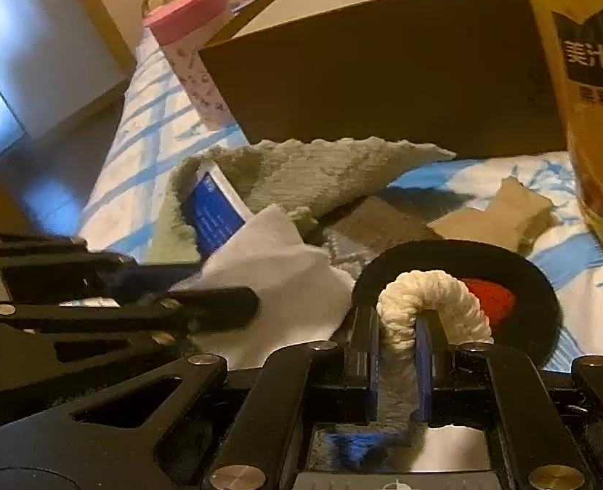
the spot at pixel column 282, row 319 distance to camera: 22.9 cm
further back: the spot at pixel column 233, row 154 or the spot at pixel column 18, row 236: the spot at pixel column 233, row 154
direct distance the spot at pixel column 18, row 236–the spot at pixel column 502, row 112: 26.5 cm
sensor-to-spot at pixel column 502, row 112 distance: 29.5 cm
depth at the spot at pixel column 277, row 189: 29.6 cm
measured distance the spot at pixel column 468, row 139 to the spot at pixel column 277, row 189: 12.4 cm
